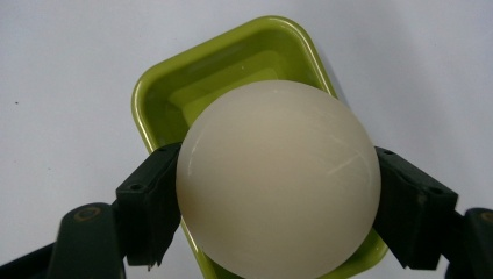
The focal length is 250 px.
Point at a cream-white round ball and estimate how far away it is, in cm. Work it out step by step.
Pixel: (278, 173)
Edges: (177, 179), (379, 179)
Size in the image = 379 − 177 = 202 px
True size ≈ 6.4 cm
Distance from the camera = focal length × true size ÷ size in the image = 250 × 6.4 ÷ 202 = 7.9 cm
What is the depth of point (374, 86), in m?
0.149
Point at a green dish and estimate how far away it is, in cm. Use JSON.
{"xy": [265, 50], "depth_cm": 13.5}
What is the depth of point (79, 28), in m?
0.157
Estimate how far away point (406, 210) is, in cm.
7.0
